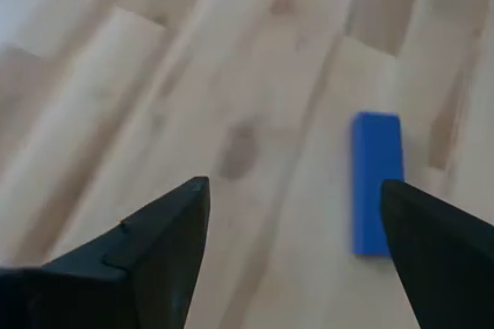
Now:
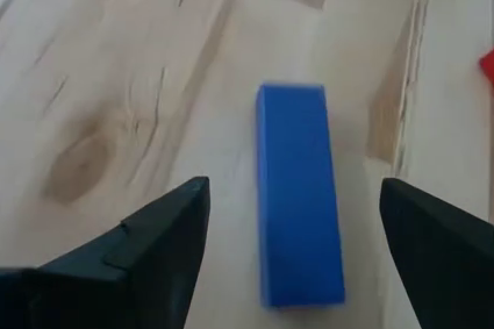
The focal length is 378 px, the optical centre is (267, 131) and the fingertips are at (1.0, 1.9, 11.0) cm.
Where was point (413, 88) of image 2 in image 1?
[464, 119]
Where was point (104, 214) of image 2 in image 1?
[255, 190]
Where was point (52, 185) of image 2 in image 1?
[225, 168]
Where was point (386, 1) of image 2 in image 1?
[448, 50]
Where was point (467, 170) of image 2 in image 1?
out of view
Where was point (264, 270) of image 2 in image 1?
[357, 234]
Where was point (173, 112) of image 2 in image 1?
[297, 127]
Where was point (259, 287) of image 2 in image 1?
[351, 243]
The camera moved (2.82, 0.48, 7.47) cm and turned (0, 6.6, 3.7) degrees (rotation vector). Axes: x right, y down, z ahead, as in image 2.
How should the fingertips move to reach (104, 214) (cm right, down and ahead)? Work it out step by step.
Same point in image 1: (255, 190)
Lens distortion: small
With the camera's turn undone = (255, 190) rotated by (0, -6.6, -3.7) degrees = (215, 193)
Disparity in x = 215 - 104 = 111 px
Pixels from centre = 215 - 267 = -52 px
Depth = (focal length * move right - pixels from centre * move ahead) / disparity = (378 * 2.82 - (-52) * 7.47) / 111 = (1065.96 - (-388.44)) / 111 = 1454.4 / 111 = 13.1 cm
Right of the camera = (x - centre x) * depth / focal length = (104 - 267) * 13.1 / 378 = -5.6 cm
Down from the camera = (y - centre y) * depth / focal length = (214 - 131) * 13.1 / 378 = 2.9 cm
From the fingertips = (right, down, depth) - fingertips = (-5.6, 2.9, 13.1) - (1.0, 1.9, 11.0) = (-6.6, 1.0, 2.1) cm
If I closed now, would that point be between the fingertips? no
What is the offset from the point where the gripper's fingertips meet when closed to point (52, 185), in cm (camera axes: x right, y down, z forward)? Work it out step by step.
Same point in image 1: (225, 168)
Lens distortion: small
With the camera's turn undone = (225, 168) rotated by (0, -6.6, -3.7) degrees = (183, 173)
Disparity in x = 183 - 52 = 131 px
Pixels from centre = 183 - 267 = -84 px
Depth = (focal length * move right - pixels from centre * move ahead) / disparity = (378 * 2.82 - (-84) * 7.47) / 131 = (1065.96 - (-627.48)) / 131 = 1693.44 / 131 = 12.9 cm
Right of the camera = (x - centre x) * depth / focal length = (52 - 267) * 12.9 / 378 = -7.3 cm
Down from the camera = (y - centre y) * depth / focal length = (185 - 131) * 12.9 / 378 = 1.8 cm
From the fingertips = (right, down, depth) - fingertips = (-7.3, 1.8, 12.9) - (1.0, 1.9, 11.0) = (-8.3, -0.1, 1.9) cm
If I closed now, would that point be between the fingertips? no
